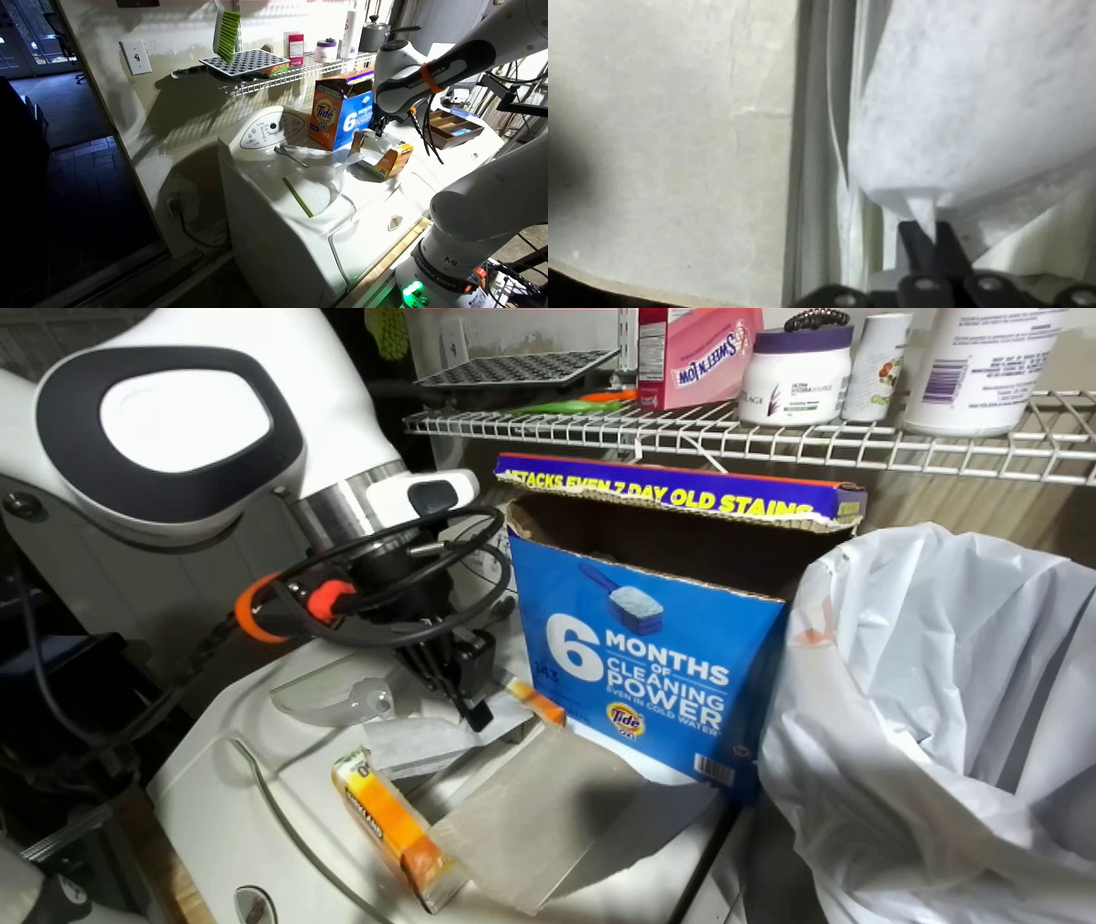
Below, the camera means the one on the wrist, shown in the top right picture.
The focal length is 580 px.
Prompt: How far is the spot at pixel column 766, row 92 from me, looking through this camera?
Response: The depth is 17.8 cm.

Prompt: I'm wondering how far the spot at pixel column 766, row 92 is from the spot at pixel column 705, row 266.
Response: About 7.1 cm.

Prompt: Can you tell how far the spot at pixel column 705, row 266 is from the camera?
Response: I'd estimate 20.6 cm.

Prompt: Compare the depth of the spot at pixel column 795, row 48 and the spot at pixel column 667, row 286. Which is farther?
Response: It would be the spot at pixel column 667, row 286.

